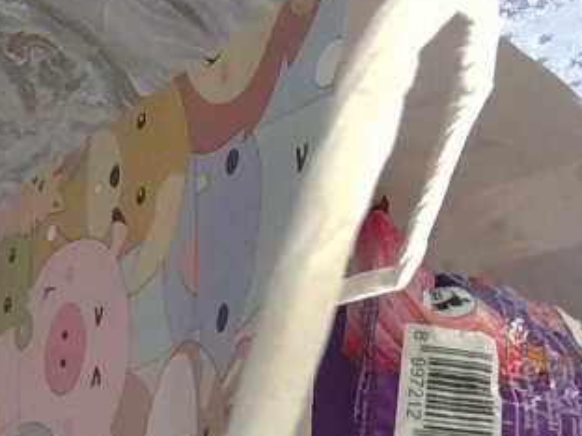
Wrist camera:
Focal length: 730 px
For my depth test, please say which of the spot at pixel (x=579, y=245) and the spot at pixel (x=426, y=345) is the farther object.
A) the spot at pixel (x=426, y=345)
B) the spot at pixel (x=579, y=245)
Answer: B
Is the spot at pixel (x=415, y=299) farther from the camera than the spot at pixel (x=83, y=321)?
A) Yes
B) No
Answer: B
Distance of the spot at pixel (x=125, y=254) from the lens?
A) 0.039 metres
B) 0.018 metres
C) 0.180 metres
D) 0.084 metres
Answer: C
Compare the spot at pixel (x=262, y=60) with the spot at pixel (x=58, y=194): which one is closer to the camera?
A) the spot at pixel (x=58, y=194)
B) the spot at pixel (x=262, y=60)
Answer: B
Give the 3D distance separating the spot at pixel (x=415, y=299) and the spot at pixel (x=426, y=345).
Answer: 0.009 metres
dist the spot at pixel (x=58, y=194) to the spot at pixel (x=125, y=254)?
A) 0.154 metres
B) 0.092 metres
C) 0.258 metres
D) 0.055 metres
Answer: D
